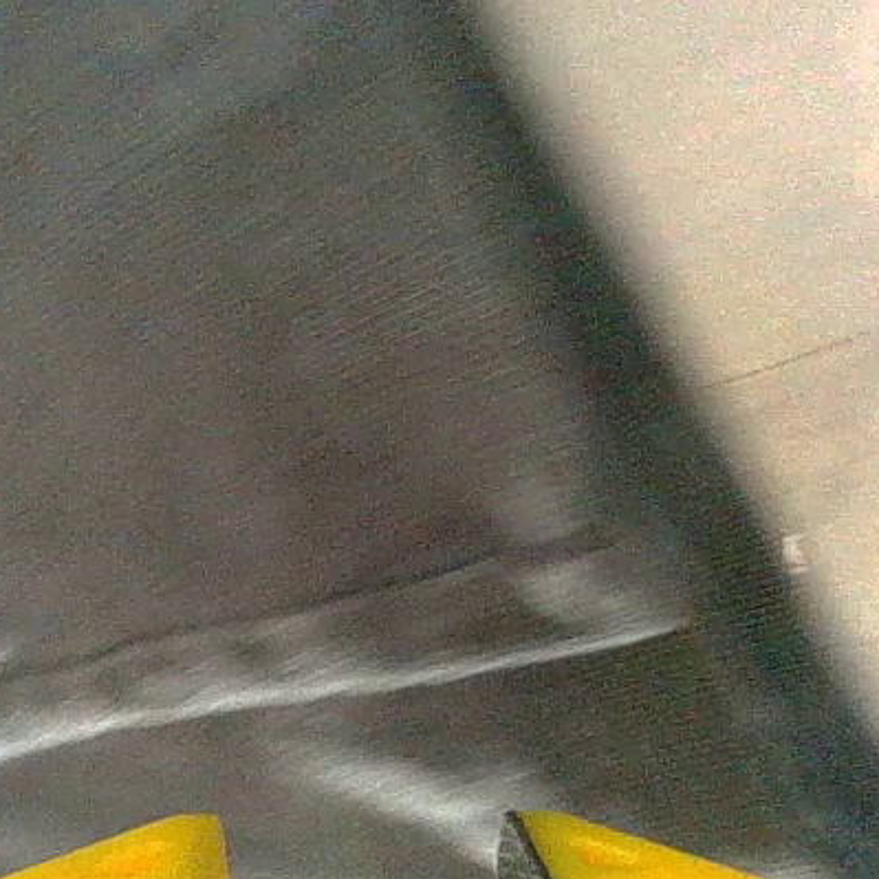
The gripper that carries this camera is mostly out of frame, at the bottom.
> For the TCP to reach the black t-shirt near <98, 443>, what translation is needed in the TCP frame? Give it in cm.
3.3 left, 3.5 up and 3.4 forward
